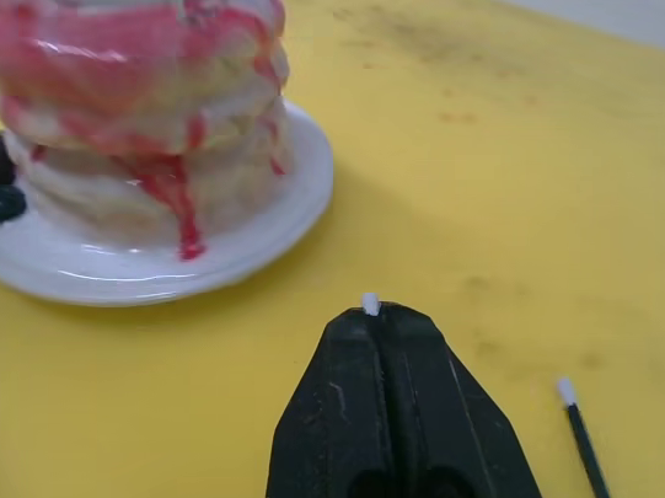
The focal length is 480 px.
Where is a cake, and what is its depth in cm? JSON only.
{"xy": [138, 101], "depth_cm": 11.1}
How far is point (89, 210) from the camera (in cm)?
12.9
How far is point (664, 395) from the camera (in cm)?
13.6
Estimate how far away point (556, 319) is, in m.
0.15
